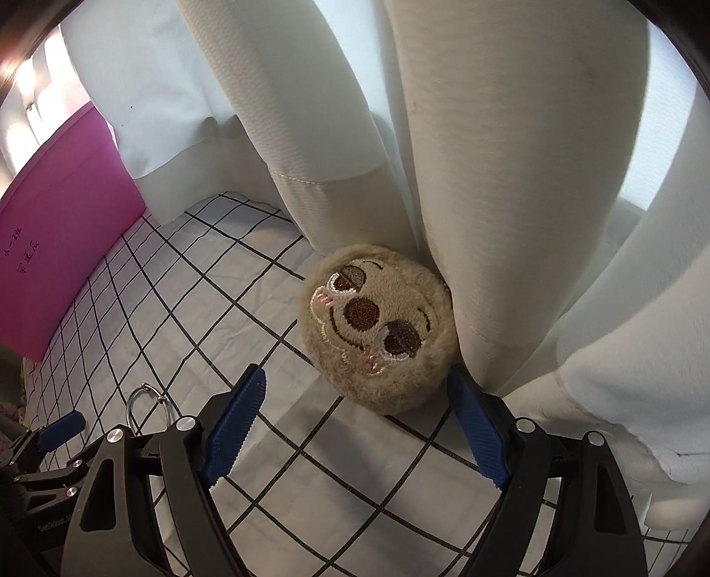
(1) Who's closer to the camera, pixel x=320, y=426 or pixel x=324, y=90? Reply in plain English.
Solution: Pixel x=324, y=90.
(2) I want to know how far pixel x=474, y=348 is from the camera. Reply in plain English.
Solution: Around 3.0 inches.
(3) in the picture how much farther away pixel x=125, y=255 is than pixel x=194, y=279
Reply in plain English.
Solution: Roughly 1.8 inches farther from the camera.
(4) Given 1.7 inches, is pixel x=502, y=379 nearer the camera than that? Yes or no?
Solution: no
